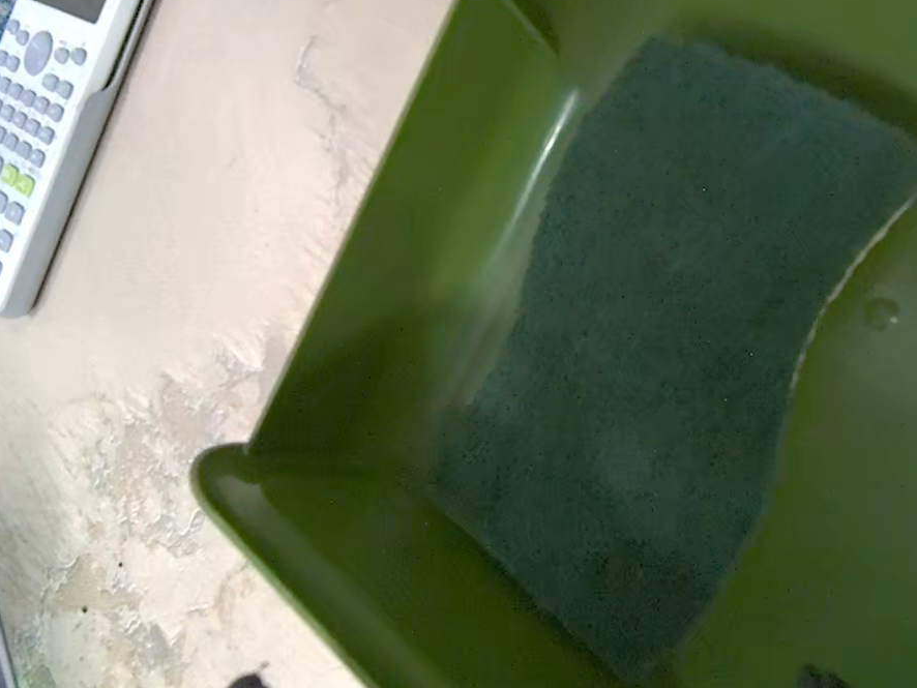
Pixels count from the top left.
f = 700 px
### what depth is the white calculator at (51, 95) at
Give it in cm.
about 28.7 centimeters

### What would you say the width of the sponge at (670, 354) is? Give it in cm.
about 6.8 centimeters

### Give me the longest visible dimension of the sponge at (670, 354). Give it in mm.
about 124 millimeters

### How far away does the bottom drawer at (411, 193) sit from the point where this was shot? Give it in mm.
about 167 millimeters

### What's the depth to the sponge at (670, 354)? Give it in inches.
about 6.2 inches

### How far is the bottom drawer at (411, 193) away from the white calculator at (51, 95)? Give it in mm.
about 216 millimeters

